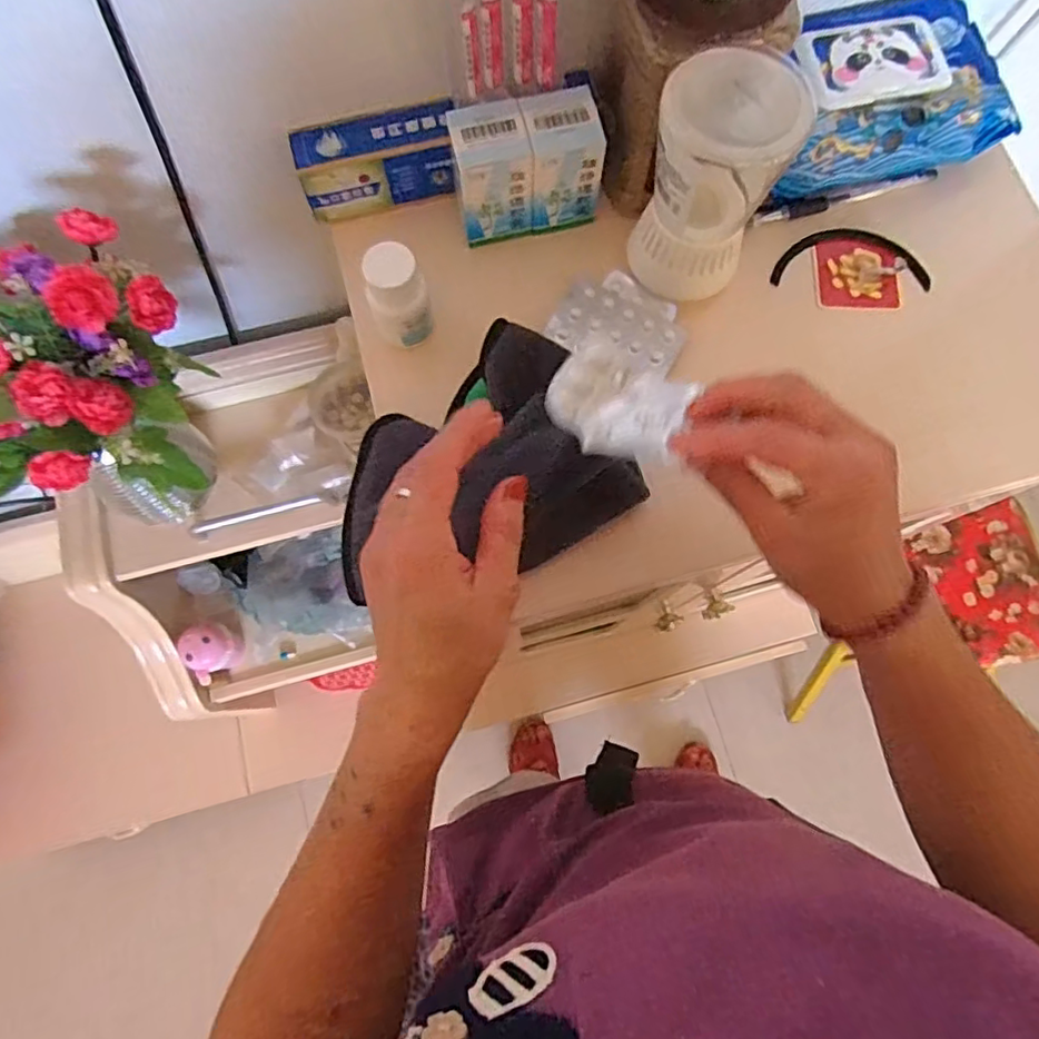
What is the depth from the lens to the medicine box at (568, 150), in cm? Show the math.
Opposite edges: (560, 88), (573, 226)
True span across the view ≈ 9.1 cm
Apparent span = √((573 - 560)² + (226 - 88)²) = 139 px
Focal length ≈ 660 px
Depth = focal length · true span / apparent span = 660 · 9.1 / 139 = 43.2 cm
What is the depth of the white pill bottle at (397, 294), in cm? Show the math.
Opposite edges: (381, 242), (412, 347)
True span across the view ≈ 6.9 cm
Apparent span = √((412 - 381)² + (347 - 242)²) = 109 px
Depth = focal length · true span / apparent span = 660 · 6.9 / 109 = 41.8 cm
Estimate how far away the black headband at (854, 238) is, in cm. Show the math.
Opposite edges: (770, 274), (931, 280)
True span across the view ≈ 11.3 cm
Apparent span = √((931 - 770)² + (280 - 274)²) = 161 px
Depth = focal length · true span / apparent span = 660 · 11.3 / 161 = 46.3 cm
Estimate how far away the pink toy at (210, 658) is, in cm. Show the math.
Opposite edges: (188, 671), (239, 635)
True span across the view ≈ 6.8 cm
Apparent span = √((239 - 188)² + (671 - 635)²) = 62 px
Depth = focal length · true span / apparent span = 660 · 6.8 / 62 = 72.4 cm
